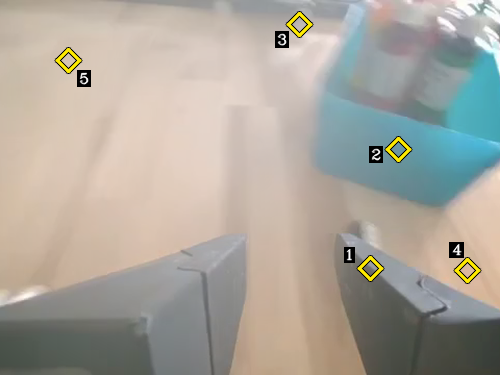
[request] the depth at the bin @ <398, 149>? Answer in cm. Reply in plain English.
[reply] The estimated depth of the bin @ <398, 149> from the camera is 21.7 cm.
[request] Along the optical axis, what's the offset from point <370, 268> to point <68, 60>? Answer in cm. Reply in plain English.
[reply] The difference in camera distance, point <68, 60> minus point <370, 268>, is 28.7 cm.
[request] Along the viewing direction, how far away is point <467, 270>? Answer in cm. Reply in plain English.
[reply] The camera sees point <467, 270> at a depth of 21.6 cm.
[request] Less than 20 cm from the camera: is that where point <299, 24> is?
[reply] no
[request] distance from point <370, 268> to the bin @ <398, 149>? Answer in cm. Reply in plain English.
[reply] The estimated distance from the bin @ <398, 149> to point <370, 268> is 16.3 cm.
